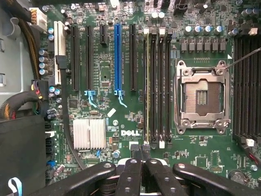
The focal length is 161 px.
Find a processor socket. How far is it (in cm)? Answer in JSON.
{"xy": [201, 95], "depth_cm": 22.4}
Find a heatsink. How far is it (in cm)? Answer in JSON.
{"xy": [89, 134], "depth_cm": 22.8}
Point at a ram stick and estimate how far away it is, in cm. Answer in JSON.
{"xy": [146, 88], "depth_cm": 21.8}
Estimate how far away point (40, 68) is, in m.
0.232
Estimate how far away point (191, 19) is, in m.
0.224
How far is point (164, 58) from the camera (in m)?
0.226
